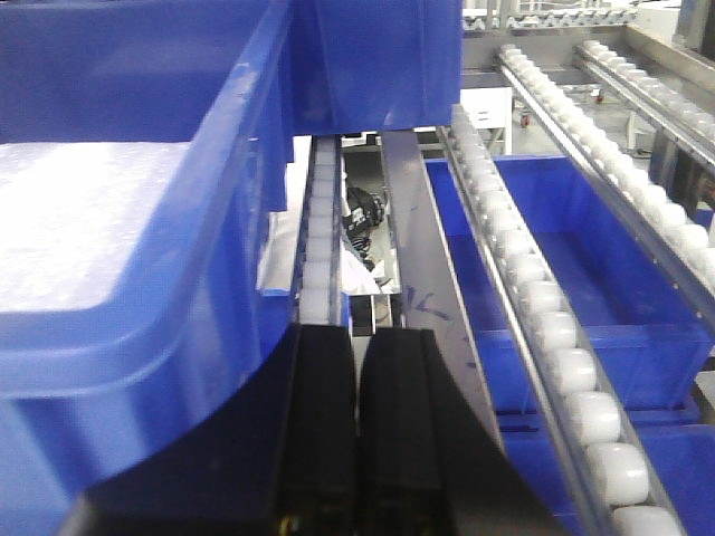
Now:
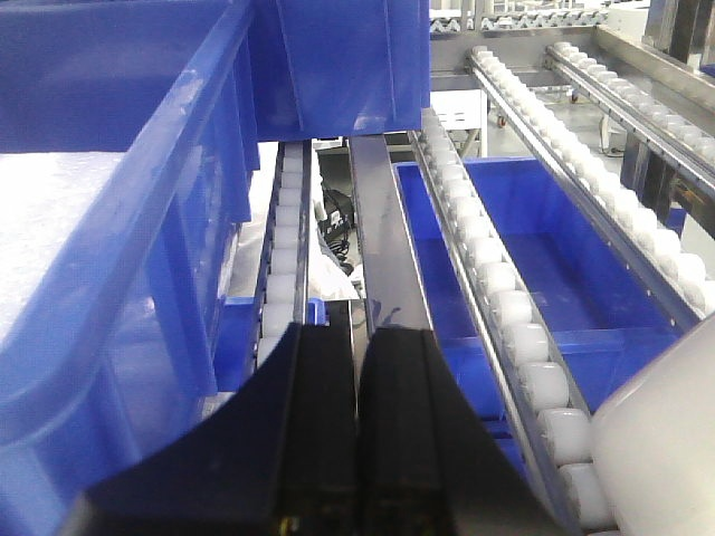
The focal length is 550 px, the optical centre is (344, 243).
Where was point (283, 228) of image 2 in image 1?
[317, 218]
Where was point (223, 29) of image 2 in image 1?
[268, 26]
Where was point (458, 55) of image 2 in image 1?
[486, 53]
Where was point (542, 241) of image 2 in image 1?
[567, 239]
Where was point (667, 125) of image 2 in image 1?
[696, 123]
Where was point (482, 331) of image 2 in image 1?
[511, 320]
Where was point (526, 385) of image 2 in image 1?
[554, 371]
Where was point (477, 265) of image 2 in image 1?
[507, 256]
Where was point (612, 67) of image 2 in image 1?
[642, 66]
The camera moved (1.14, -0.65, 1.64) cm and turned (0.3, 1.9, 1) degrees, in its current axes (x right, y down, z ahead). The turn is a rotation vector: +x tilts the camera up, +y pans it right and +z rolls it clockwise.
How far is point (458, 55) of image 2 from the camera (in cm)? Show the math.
Match in image 1: (486, 53)
Lens distortion: small
Corrected for the turn = (486, 53) rotated by (-0.3, -1.9, -1) degrees = (463, 55)
Parallax in x = 463 − 458 = 5 px, too small to triangulate
Depth by eye ≈ 96.9 cm
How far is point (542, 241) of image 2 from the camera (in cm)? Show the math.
Match in image 1: (567, 239)
Lens distortion: small
Corrected for the turn = (567, 239) rotated by (-0.3, -1.9, -1) degrees = (546, 238)
Parallax in x = 546 − 542 = 4 px, too small to triangulate
Depth by eye ≈ 102.7 cm
